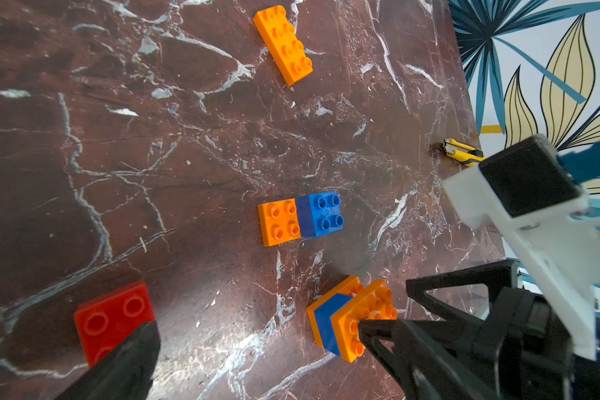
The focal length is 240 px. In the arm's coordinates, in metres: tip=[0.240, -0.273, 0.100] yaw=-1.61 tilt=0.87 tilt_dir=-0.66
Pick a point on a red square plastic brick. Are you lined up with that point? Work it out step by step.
Red square plastic brick: pixel (108, 316)
Going straight down, the gripper lands at: (201, 295)
Offset right in the picture ≈ -0.053 m
Offset up in the picture ≈ -0.002 m
Picture right, in the arm's axes = (cos(yaw), sin(yaw)) = (cos(-1.61), sin(-1.61)) = (-0.039, -0.999)
Picture up, in the arm's axes = (-sin(yaw), cos(yaw)) = (0.999, -0.039)
Move = offset right × picture right + offset up × picture up = -0.053 × (-0.039, -0.999) + (-0.002) × (0.999, -0.039) = (0.000, 0.053) m
Goal = tip + move = (0.240, -0.273) + (0.000, 0.053) = (0.240, -0.220) m
Length of the move = √(0.000² + 0.053²) = 0.053 m
Lined up (within 0.02 m)? 0.053 ≥ 0.02, so no
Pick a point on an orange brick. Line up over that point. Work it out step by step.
Orange brick: pixel (286, 47)
Going straight down, the gripper lands at: (201, 295)
Offset right in the picture ≈ 0.060 m
Offset up in the picture ≈ 0.198 m
Picture right, in the arm's axes = (cos(yaw), sin(yaw)) = (cos(-1.61), sin(-1.61)) = (-0.039, -0.999)
Picture up, in the arm's axes = (-sin(yaw), cos(yaw)) = (0.999, -0.039)
Move = offset right × picture right + offset up × picture up = 0.060 × (-0.039, -0.999) + 0.198 × (0.999, -0.039) = (0.195, -0.068) m
Goal = tip + move = (0.240, -0.273) + (0.195, -0.068) = (0.435, -0.341) m
Length of the move = √(0.195² + (-0.068)²) = 0.207 m
Lined up to begin with (within 0.02 m)? 0.207 ≥ 0.02, so no
